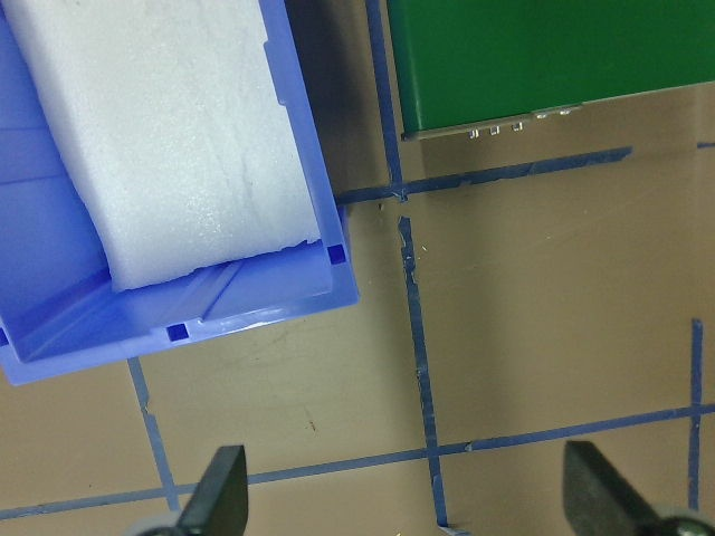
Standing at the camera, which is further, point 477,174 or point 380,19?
point 477,174

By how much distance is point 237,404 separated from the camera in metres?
0.444

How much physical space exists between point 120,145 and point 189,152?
0.047 meters

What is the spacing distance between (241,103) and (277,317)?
15.9 centimetres

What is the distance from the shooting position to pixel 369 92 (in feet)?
1.245

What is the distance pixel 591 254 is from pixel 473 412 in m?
0.168

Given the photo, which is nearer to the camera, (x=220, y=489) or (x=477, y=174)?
(x=220, y=489)

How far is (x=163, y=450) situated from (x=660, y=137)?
0.483 m

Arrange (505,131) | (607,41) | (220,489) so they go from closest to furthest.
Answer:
(220,489), (607,41), (505,131)

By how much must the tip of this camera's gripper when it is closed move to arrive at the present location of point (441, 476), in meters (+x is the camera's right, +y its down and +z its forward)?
(0.061, 0.130, 0.311)

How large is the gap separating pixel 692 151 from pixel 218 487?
1.403 feet

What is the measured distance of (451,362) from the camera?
0.441 m

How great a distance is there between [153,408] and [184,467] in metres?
0.063

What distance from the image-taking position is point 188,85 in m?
0.345

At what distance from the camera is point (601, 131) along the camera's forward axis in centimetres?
39.4

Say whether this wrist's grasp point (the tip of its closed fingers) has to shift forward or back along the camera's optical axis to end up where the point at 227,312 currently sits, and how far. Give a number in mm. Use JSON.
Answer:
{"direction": "forward", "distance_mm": 124}

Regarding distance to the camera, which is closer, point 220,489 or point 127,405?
point 220,489

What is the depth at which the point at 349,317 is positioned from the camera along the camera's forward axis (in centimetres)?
42.7

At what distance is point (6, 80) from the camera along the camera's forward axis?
320 mm

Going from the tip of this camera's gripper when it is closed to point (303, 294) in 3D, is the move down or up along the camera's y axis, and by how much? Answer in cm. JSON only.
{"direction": "up", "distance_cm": 4.4}

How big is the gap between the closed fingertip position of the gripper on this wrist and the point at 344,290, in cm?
12.7

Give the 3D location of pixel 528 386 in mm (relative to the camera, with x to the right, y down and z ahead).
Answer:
(146, 102, 450)

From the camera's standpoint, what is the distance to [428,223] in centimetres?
40.8

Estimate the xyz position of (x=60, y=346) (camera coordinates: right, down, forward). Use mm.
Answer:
(-171, 44, 295)

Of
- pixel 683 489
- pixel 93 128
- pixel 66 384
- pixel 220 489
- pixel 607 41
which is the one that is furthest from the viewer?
pixel 683 489

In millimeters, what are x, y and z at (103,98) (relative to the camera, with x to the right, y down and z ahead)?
(-172, -114, 345)

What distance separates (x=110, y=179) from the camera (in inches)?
14.13
